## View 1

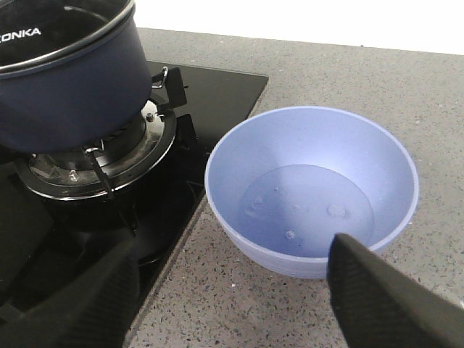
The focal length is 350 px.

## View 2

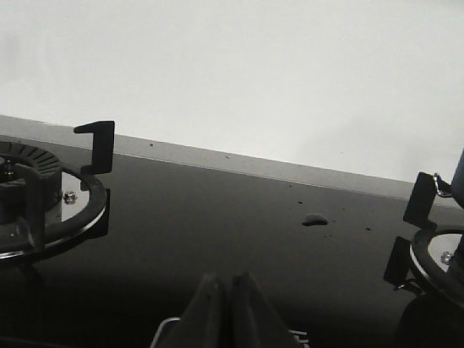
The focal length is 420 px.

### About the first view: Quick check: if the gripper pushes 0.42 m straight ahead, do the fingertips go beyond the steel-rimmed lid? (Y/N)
Y

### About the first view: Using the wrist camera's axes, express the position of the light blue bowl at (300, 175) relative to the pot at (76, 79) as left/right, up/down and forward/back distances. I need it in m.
0.180 m right, 0.074 m down, 0.056 m forward

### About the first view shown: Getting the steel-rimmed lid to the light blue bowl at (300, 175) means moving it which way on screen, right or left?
right

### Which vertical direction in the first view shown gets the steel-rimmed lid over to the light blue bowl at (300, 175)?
down

